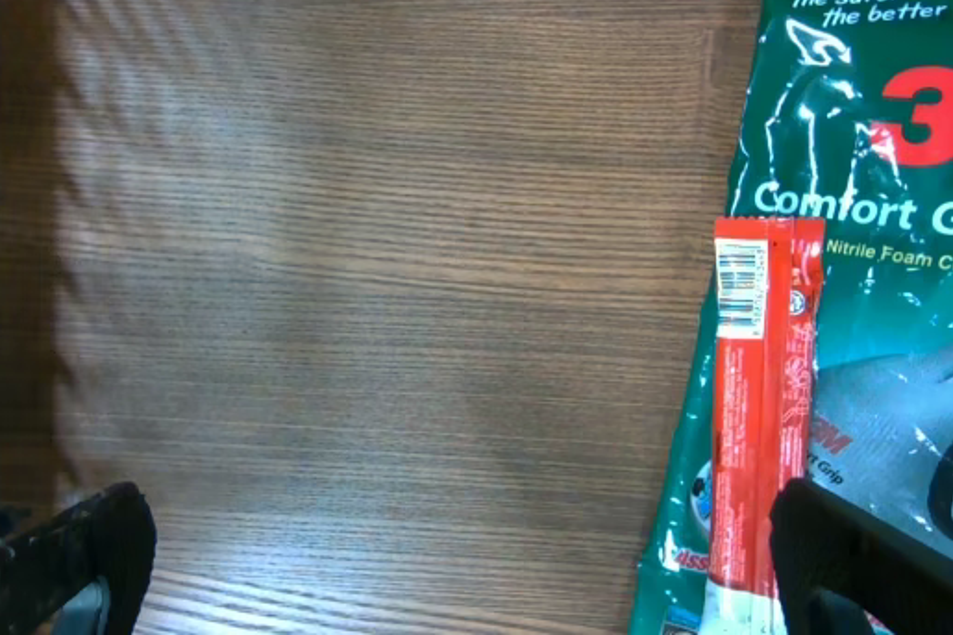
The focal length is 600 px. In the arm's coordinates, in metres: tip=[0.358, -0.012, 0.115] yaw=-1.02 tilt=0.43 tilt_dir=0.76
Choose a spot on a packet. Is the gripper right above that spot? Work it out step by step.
Packet: pixel (898, 147)
Spot straight below the gripper: (495, 384)
Error right in the picture: about 0.122 m
Error up in the picture: about 0.081 m
Picture right, in the arm's axes = (cos(yaw), sin(yaw)) = (cos(-1.02), sin(-1.02)) = (0.523, -0.852)
Picture up, in the arm's axes = (-sin(yaw), cos(yaw)) = (0.852, 0.523)
Move = error right * picture right + error up * picture up = 0.122 * (0.523, -0.852) + 0.081 * (0.852, 0.523) = (0.133, -0.062) m
New position = tip + move = (0.358, -0.012) + (0.133, -0.062) = (0.491, -0.074) m
Length of the move = sqrt(0.133^2 + (-0.062)^2) = 0.147 m
Lined up (within 0.02 m)? 0.147 >= 0.02, so no
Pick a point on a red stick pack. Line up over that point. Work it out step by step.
Red stick pack: pixel (767, 247)
Spot straight below the gripper: (495, 384)
Error right in the picture: about 0.087 m
Error up in the picture: about 0.051 m
Picture right, in the arm's axes = (cos(yaw), sin(yaw)) = (cos(-1.02), sin(-1.02)) = (0.523, -0.852)
Picture up, in the arm's axes = (-sin(yaw), cos(yaw)) = (0.852, 0.523)
Move = error right * picture right + error up * picture up = 0.087 * (0.523, -0.852) + 0.051 * (0.852, 0.523) = (0.089, -0.047) m
New position = tip + move = (0.358, -0.012) + (0.089, -0.047) = (0.447, -0.059) m
Length of the move = sqrt(0.089^2 + (-0.047)^2) = 0.101 m
Already lined up (within 0.02 m)? 0.101 >= 0.02, so no
